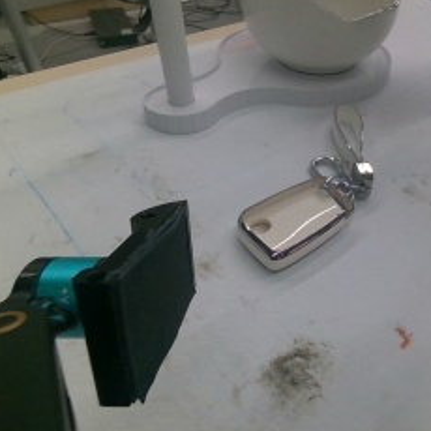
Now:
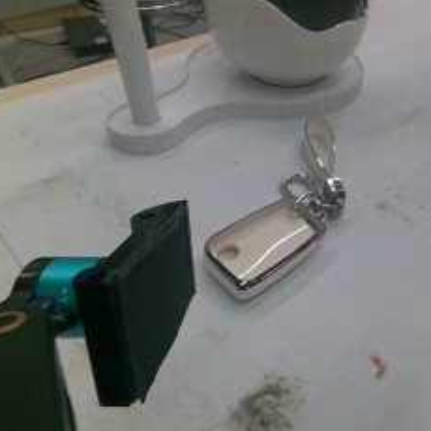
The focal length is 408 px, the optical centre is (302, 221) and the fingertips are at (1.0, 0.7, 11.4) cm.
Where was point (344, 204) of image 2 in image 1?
[371, 186]
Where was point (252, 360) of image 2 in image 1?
[282, 326]
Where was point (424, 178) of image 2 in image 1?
out of view
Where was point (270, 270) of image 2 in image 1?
[300, 244]
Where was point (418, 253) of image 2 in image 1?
out of view
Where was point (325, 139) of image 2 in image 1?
[353, 126]
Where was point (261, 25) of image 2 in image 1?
[294, 13]
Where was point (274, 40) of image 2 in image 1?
[306, 28]
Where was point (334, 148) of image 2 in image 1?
[362, 135]
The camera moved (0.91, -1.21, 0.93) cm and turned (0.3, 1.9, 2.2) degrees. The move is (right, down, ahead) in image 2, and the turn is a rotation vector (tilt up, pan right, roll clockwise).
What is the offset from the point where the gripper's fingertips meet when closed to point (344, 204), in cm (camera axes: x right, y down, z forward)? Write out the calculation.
Match in image 1: (371, 186)
Lens distortion: small
With the camera's turn undone = (371, 186) rotated by (-0.3, -1.9, -2.2) degrees = (356, 186)
Disparity in y = 186 − 204 = -18 px
Pixels from centre = 186 − 221 = -35 px
Depth = (focal length × move down − pixels from centre × move ahead) ÷ disparity = (408 × (-1.21) − (-35) × 0.93) ÷ (-18) = (-493.68 − (-32.55)) ÷ (-18) = -461.13 ÷ (-18) = 25.6 cm
Right of the camera = (x − centre x) × depth ÷ focal length = (344 − 302) × 25.6 ÷ 408 = 2.6 cm
Down from the camera = (y − centre y) × depth ÷ focal length = (204 − 221) × 25.6 ÷ 408 = -1.1 cm
From the fingertips = (right, down, depth) − fingertips = (2.6, -1.1, 25.6) − (1.0, 0.7, 11.4) = (1.6, -1.8, 14.2) cm
Between the fingers? no
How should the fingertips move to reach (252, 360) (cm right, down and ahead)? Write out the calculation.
Match in image 1: (282, 326)
Lens distortion: small
With the camera's turn undone = (282, 326) rotated by (-0.3, -1.9, -2.2) degrees = (272, 329)
Disparity in y = 329 − 360 = -31 px
Pixels from centre = 329 − 221 = 108 px
Depth = (focal length × move down − pixels from centre × move ahead) ÷ disparity = (408 × (-1.21) − 108 × 0.93) ÷ (-31) = (-493.68 − 100.44) ÷ (-31) = -594.12 ÷ (-31) = 19.2 cm
Right of the camera = (x − centre x) × depth ÷ focal length = (252 − 302) × 19.2 ÷ 408 = -2.4 cm
Down from the camera = (y − centre y) × depth ÷ focal length = (360 − 221) × 19.2 ÷ 408 = 6.5 cm
From the fingertips = (right, down, depth) − fingertips = (-2.4, 6.5, 19.2) − (1.0, 0.7, 11.4) = (-3.4, 5.8, 7.8) cm
Between the fingers? no
